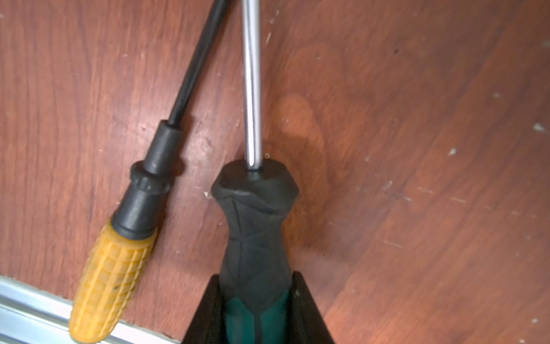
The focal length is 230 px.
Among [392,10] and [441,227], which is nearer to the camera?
[392,10]

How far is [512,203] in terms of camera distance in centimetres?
9.6

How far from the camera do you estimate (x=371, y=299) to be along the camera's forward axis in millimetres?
112

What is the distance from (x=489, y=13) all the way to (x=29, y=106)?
0.162 m

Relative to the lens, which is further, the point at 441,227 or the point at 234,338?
the point at 441,227

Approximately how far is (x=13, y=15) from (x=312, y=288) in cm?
15.1

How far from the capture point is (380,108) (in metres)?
0.082

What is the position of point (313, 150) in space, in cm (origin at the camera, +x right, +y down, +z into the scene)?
(1.4, -0.8, 8.6)

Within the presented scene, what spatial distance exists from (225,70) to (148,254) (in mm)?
73

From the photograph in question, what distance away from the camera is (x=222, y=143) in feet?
0.277

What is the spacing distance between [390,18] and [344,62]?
0.018 m

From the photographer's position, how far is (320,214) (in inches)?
3.77

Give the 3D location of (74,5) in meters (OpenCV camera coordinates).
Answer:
(-0.067, -0.052, 0.068)

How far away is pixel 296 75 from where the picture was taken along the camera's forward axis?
0.253 feet

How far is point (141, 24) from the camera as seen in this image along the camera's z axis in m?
0.070

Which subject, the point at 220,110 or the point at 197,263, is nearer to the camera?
the point at 220,110

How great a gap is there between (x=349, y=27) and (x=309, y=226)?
0.070 meters

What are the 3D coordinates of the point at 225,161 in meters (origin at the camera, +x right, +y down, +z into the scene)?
(-0.020, -0.004, 0.087)

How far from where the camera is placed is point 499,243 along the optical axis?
0.337ft

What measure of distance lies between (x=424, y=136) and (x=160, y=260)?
120mm

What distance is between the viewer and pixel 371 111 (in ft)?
0.270
